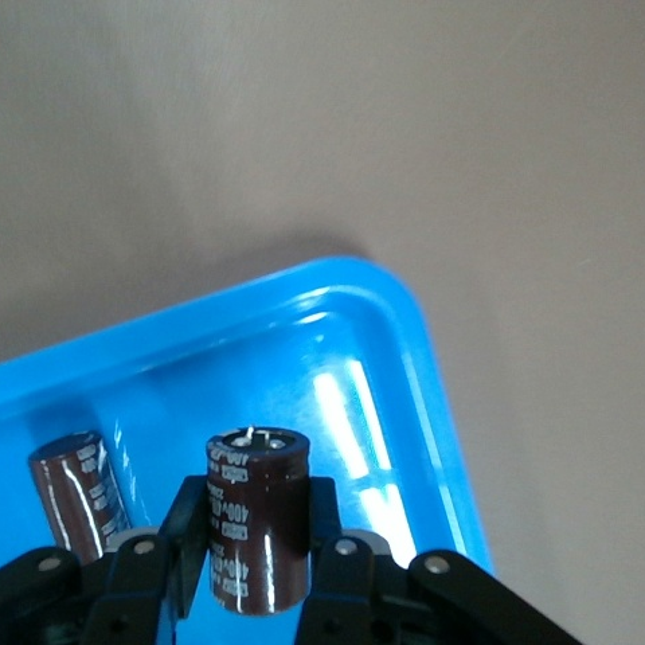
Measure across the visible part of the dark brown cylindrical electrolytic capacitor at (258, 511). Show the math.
Real size: about 4.9 cm
Opposite edges: (258, 427), (258, 614)
Size in the image = 614 - 427 = 187 px
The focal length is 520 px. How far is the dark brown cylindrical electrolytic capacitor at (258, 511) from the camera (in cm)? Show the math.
Depth = focal length * real size / size in the image = 520 * 4.9 / 187 = 13.6 cm
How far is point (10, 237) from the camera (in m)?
0.217
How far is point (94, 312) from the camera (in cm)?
22.4
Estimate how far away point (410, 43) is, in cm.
22.2
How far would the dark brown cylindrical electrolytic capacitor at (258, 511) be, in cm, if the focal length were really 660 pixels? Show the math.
Depth = focal length * real size / size in the image = 660 * 4.9 / 187 = 17.3 cm
